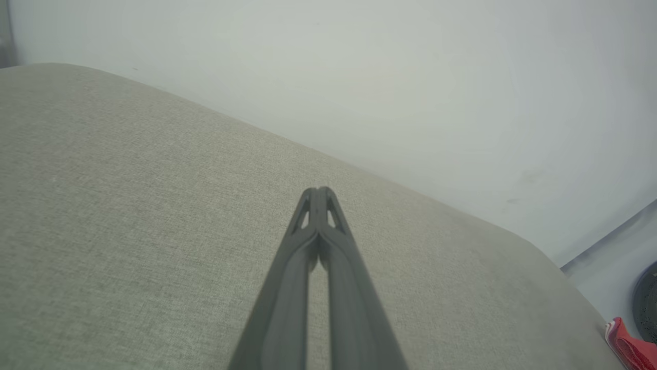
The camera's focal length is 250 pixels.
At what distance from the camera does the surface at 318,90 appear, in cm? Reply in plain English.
The distance from the camera to the surface at 318,90 is 59.3 cm.

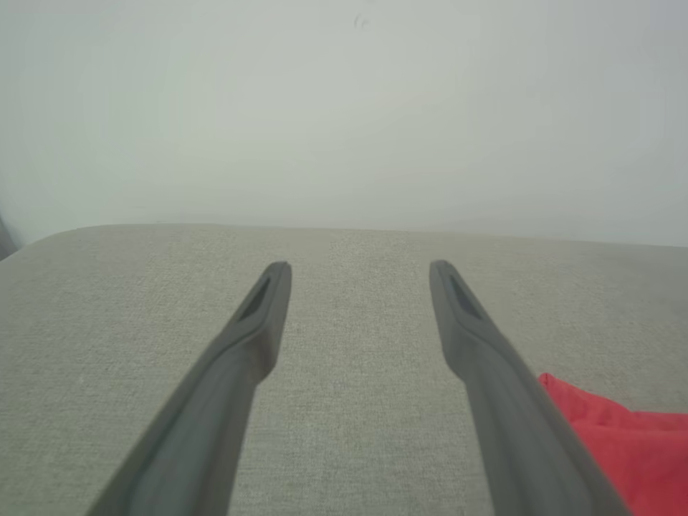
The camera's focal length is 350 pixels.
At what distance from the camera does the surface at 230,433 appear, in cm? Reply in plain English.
The distance from the camera to the surface at 230,433 is 6.7 cm.

